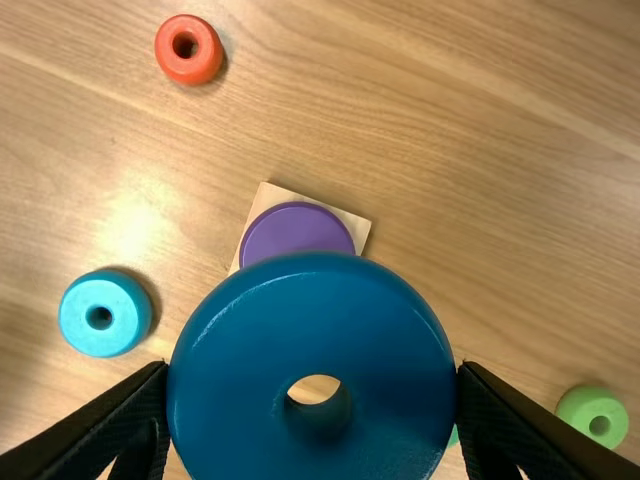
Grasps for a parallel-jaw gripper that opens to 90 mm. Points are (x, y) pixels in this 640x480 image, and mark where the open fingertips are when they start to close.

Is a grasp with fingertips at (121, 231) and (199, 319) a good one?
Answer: No

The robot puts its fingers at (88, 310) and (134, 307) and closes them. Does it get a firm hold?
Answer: No

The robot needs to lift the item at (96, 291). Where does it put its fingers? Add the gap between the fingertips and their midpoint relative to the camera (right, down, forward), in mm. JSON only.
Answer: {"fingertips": [[74, 263], [146, 355]], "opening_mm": 86, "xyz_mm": [-150, 51, 285]}

